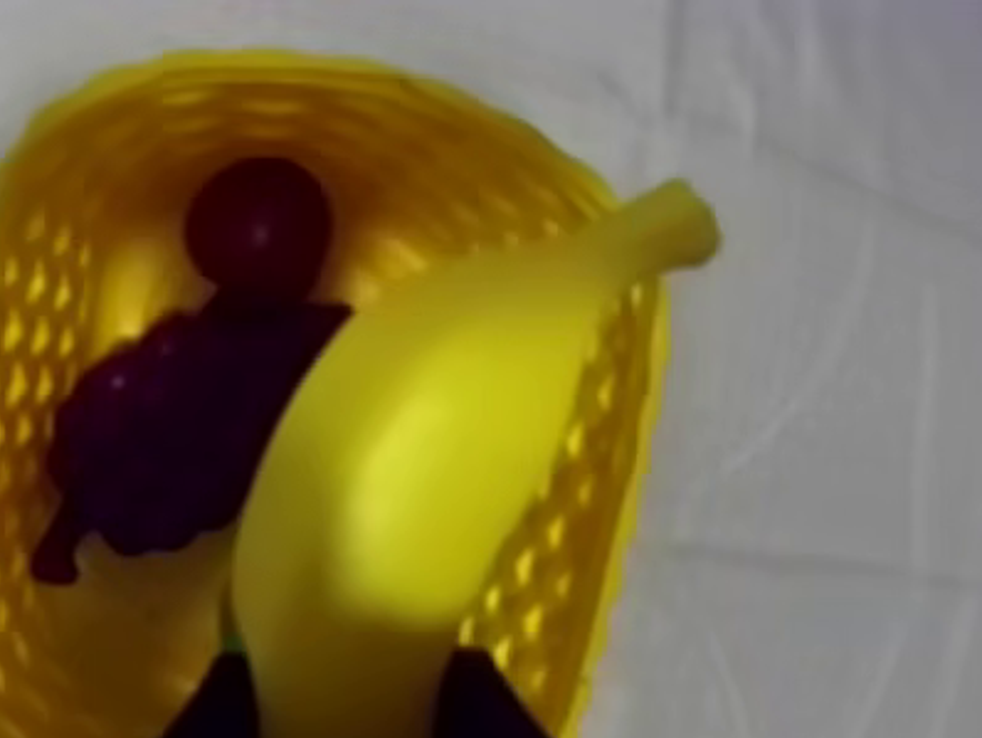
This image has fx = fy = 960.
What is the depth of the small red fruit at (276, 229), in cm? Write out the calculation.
Real size ≈ 4.4 cm
Edge pixels: (186, 229), (331, 229)
Apparent size = 331 - 186 = 145 px
Distance = focal length * real size / apparent size = 960 * 4.4 / 145 = 29.1 cm
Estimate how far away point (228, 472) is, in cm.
28.0
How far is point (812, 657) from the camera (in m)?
0.39
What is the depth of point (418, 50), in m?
0.32
